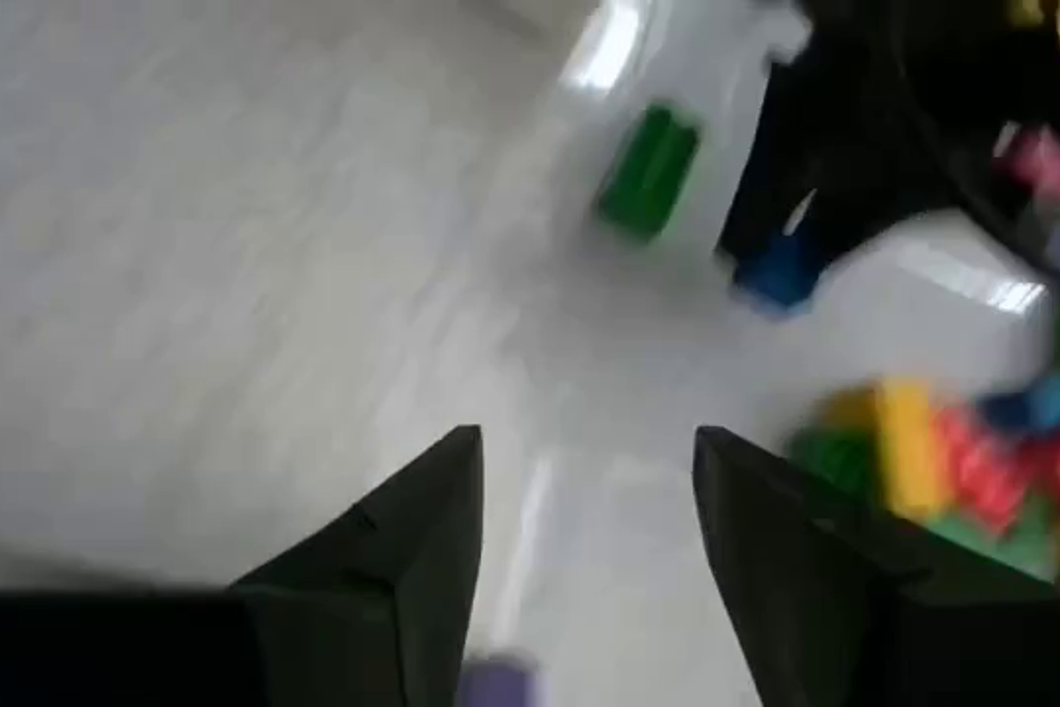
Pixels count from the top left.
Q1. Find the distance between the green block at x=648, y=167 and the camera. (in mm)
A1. 292 millimetres

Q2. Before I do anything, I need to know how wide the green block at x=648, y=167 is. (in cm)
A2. 3 centimetres

